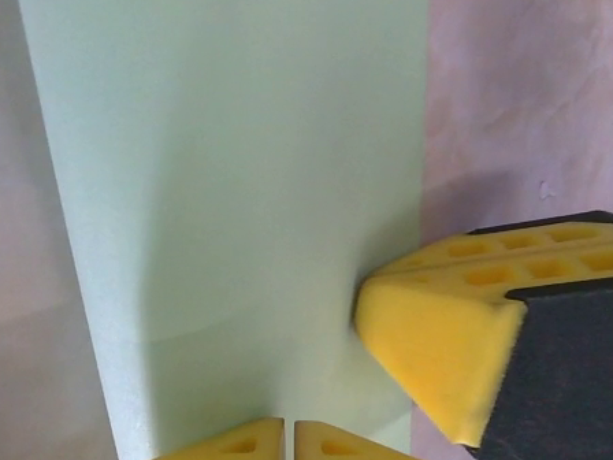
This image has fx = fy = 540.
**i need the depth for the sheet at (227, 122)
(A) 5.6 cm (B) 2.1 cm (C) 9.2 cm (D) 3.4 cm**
C

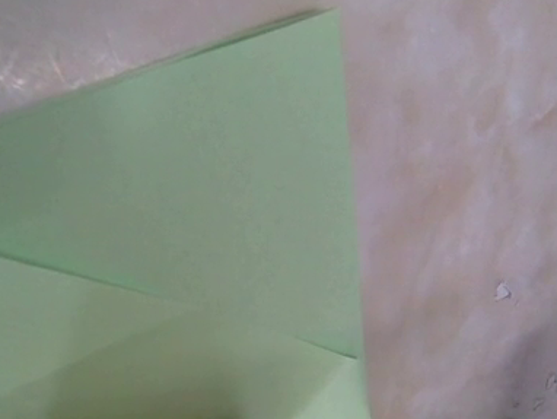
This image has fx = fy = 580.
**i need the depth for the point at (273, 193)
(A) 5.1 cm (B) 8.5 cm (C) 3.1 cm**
B

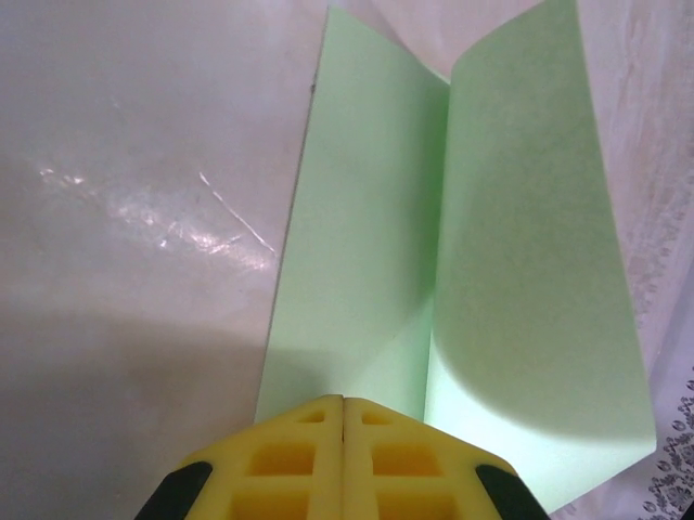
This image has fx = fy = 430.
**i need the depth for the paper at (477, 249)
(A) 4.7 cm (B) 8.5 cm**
B

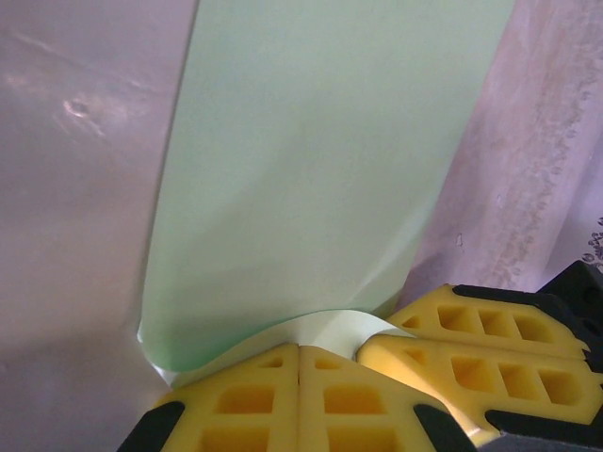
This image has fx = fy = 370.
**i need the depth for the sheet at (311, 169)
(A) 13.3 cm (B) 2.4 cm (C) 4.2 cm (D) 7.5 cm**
D

